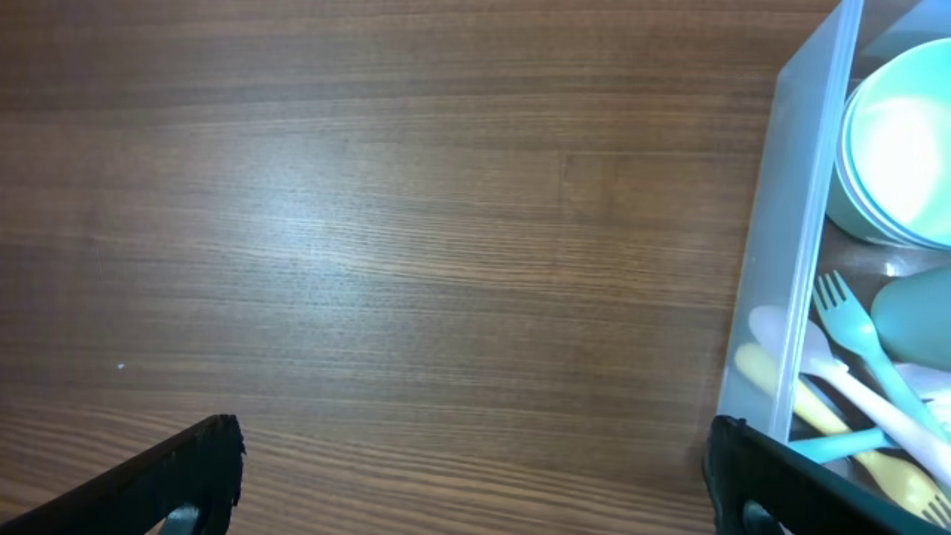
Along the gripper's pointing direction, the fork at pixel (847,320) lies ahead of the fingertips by 20 centimeters.
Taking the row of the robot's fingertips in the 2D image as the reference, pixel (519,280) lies above it.
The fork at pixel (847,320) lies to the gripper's right.
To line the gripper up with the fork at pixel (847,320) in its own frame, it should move 24 centimeters to the right and 10 centimeters down.
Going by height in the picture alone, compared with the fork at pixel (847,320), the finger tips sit lower.
